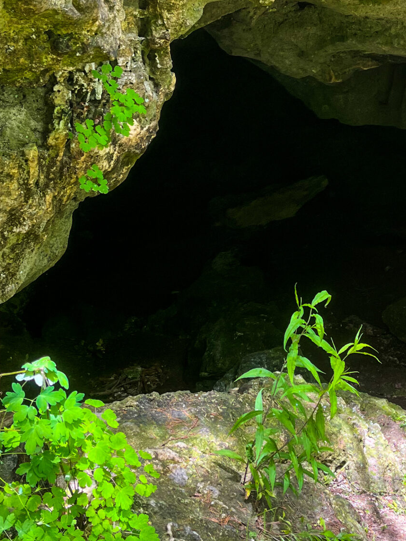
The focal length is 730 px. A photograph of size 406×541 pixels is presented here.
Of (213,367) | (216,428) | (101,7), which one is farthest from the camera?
(213,367)

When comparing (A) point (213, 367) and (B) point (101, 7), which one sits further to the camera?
(A) point (213, 367)

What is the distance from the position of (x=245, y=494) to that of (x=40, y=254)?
151 cm

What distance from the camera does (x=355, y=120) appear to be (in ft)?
24.6

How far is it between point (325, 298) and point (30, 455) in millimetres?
1305

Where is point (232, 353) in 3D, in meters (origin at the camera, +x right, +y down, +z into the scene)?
(0.28, 0.71, 6.46)

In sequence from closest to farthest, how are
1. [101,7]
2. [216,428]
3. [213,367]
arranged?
[101,7] → [216,428] → [213,367]

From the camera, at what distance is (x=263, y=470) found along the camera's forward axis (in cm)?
308

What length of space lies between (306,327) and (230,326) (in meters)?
3.68

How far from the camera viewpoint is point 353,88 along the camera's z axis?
7.19m

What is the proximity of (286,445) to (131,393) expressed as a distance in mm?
3409

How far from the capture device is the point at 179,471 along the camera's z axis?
3103mm

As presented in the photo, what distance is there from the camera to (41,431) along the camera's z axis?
2.21m

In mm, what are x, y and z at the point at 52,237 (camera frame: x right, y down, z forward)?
(-728, -173, 3742)

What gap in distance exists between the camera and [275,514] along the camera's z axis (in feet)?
10.1

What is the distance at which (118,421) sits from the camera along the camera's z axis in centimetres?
358

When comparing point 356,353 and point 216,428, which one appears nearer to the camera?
point 216,428

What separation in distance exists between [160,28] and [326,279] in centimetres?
490

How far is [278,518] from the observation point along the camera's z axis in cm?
307

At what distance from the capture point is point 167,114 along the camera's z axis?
8.68 metres

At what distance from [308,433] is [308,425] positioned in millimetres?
34

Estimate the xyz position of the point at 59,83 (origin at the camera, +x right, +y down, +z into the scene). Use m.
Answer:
(-0.58, -0.78, 3.06)
